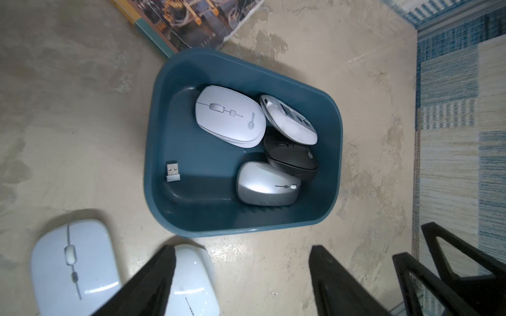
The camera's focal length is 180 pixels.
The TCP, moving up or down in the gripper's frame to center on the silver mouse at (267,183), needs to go 5.3 cm down.
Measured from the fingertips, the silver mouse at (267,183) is 14.5 cm away.
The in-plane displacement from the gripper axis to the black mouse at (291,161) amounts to 6.2 cm to the right and 2.7 cm down.
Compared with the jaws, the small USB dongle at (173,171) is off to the left.
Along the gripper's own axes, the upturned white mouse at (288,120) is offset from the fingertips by 5.6 cm to the right, 2.1 cm up and 15.6 cm forward.
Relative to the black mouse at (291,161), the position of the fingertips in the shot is lower.
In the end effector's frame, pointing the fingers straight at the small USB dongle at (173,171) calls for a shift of 8.3 cm to the left and 2.3 cm down.
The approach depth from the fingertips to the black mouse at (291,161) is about 14.3 cm.
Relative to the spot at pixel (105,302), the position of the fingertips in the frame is higher.
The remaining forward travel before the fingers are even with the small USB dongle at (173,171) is 11.2 cm.
